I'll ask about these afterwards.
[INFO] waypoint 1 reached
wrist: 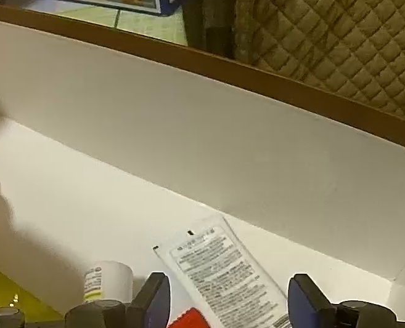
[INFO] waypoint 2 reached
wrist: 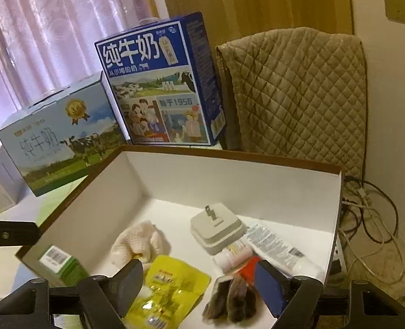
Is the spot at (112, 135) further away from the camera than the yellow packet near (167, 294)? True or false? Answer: True
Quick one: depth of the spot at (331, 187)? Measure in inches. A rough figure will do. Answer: About 12 inches
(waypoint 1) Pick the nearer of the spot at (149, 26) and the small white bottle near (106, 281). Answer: The small white bottle near (106, 281)
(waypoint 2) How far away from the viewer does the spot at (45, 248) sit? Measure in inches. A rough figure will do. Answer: About 12 inches
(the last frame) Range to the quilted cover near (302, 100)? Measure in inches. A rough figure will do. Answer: About 26 inches
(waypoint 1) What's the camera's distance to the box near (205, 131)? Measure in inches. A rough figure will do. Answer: About 9 inches
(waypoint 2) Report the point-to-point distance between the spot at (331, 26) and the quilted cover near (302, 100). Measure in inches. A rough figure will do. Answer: About 10 inches
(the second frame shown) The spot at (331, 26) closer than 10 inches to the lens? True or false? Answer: False
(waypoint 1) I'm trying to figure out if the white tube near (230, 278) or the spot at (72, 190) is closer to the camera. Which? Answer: The white tube near (230, 278)
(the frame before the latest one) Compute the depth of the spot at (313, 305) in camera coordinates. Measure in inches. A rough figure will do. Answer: About 4 inches
